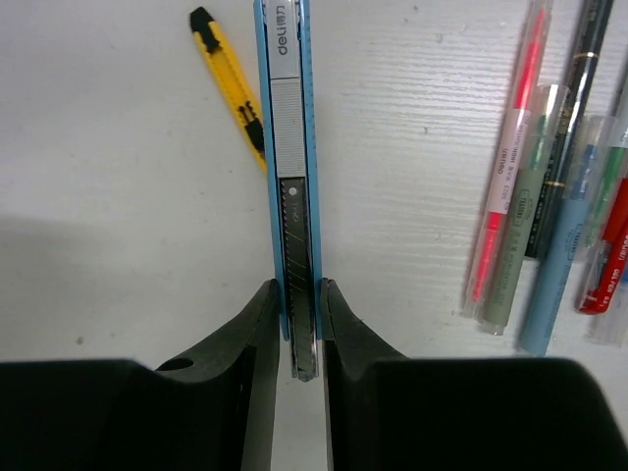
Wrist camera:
Give the depth of the spot at (x=574, y=188) relative to the camera. Reply in plain English.

Approximately 17.7 centimeters.

So is the spot at (x=244, y=49) further from the camera than 40 centimeters, would you say? (Y/N)

N

depth from camera for the spot at (x=183, y=185)
Reply in plain English.

21.8 centimeters or so.

Please report the distance between the lens and the spot at (x=525, y=164). Reply in plain English.

Around 18.1 centimeters.

farther from camera: the spot at (x=539, y=338) or the spot at (x=81, y=339)? Reply in plain English.

The spot at (x=81, y=339), it's more distant.

